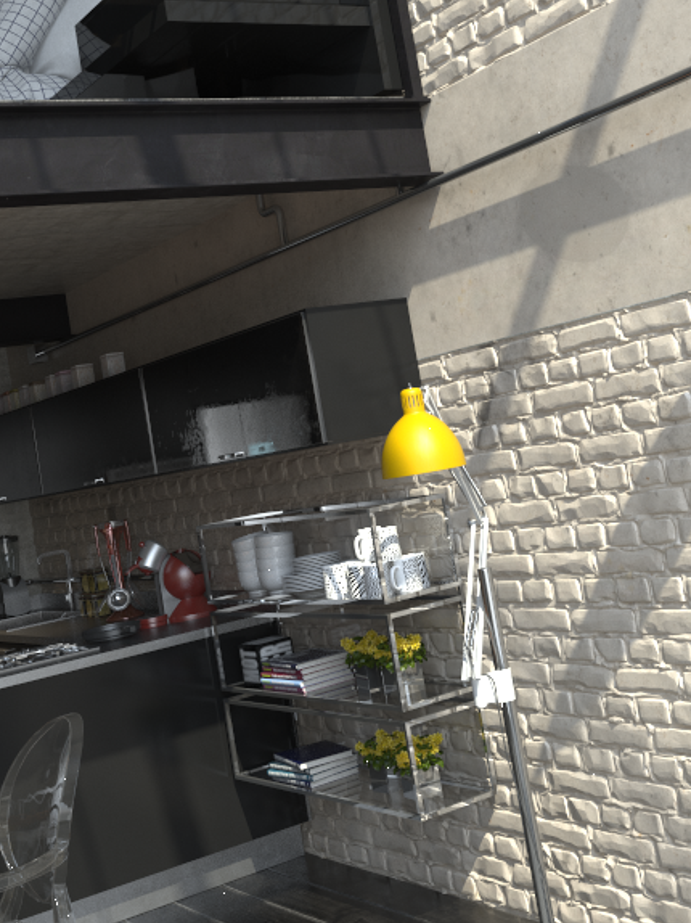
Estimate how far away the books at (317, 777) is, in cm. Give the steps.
Opposite edges: (267, 773), (358, 772)
Physical span ≈ 31.8 cm
Apparent span = √((358 − 267)² + (773 − 772)²) = 91 px
Focal length ≈ 1420 px
Depth = focal length × physical span / apparent span = 1420 × 31.8 / 91 = 496.2 cm
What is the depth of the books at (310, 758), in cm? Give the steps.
Opposite edges: (272, 757), (357, 754)
Physical span ≈ 29.5 cm
Apparent span = √((357 − 272)² + (757 − 754)²) = 85 px
Depth = focal length × physical span / apparent span = 1420 × 29.5 / 85 = 492.8 cm
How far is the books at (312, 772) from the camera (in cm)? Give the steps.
Opposite edges: (267, 776), (357, 769)
Physical span ≈ 31.5 cm
Apparent span = √((357 − 267)² + (776 − 769)²) = 90 px
Depth = focal length × physical span / apparent span = 1420 × 31.5 / 90 = 497.0 cm
